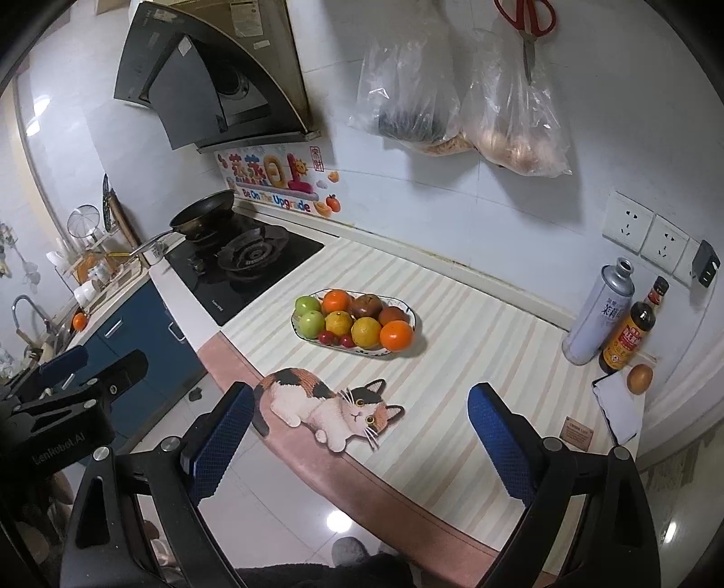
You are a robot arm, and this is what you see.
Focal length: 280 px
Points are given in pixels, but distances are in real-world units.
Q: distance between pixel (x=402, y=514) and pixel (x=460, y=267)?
roughly 54.7 centimeters

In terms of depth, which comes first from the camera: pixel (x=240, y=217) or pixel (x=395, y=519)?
pixel (x=395, y=519)

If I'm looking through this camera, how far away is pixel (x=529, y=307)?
roughly 56.4 centimeters

